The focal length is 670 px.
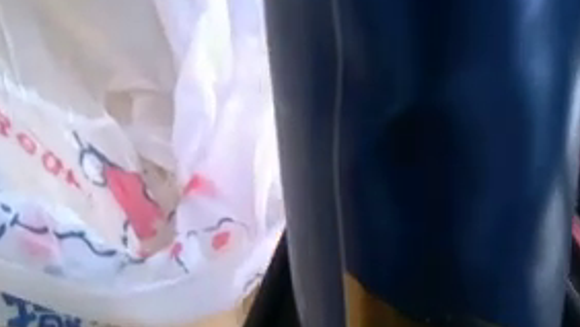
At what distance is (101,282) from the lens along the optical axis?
8.59 inches

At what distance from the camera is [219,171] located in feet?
1.26

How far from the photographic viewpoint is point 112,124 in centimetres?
39.9

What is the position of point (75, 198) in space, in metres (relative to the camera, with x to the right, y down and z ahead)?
(-0.099, 0.018, 0.322)

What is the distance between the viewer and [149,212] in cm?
36.9

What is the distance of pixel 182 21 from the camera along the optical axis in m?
0.41

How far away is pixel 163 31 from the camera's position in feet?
1.36

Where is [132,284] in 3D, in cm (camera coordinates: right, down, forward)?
(-5.3, 4.2, 22.9)

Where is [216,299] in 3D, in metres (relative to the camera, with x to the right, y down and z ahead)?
(-0.031, 0.059, 0.288)

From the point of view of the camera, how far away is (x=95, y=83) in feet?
1.36

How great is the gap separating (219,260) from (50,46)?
176 mm

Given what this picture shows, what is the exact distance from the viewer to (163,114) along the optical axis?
16.29 inches

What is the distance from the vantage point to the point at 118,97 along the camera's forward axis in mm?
420
